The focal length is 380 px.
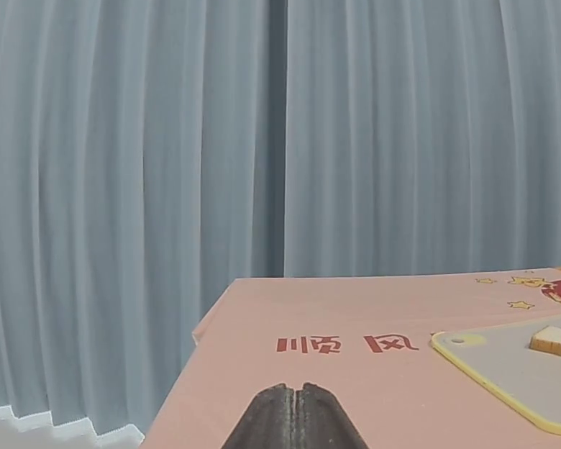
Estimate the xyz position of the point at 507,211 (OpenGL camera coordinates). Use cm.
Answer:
(79.2, 3.7, -118.9)

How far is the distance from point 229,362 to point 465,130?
115.8 centimetres

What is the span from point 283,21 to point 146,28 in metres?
0.468

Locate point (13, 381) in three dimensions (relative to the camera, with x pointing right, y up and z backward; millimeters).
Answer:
(-1052, -634, -1237)

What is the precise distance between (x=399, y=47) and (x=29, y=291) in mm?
1578

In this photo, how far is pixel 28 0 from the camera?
45.26 inches

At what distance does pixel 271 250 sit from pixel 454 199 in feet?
2.084

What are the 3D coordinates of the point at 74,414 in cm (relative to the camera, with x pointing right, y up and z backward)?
(-80.5, -75.3, -128.0)

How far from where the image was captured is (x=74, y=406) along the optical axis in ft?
4.208

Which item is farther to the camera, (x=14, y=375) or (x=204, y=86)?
(x=14, y=375)

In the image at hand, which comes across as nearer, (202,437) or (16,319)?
(202,437)

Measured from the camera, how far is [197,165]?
1159 millimetres

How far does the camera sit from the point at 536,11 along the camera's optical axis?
1.137 metres

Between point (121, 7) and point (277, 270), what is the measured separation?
3.521 ft

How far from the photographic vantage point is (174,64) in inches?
45.94

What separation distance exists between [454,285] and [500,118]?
2.861ft

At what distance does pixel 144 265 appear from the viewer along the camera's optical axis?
4.001 feet

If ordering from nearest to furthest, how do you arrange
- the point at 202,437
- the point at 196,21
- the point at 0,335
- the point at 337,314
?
1. the point at 202,437
2. the point at 337,314
3. the point at 196,21
4. the point at 0,335

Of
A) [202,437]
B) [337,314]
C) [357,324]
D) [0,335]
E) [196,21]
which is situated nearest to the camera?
[202,437]

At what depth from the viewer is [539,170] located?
3.896ft

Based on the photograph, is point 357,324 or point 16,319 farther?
point 16,319

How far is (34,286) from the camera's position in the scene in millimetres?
1224
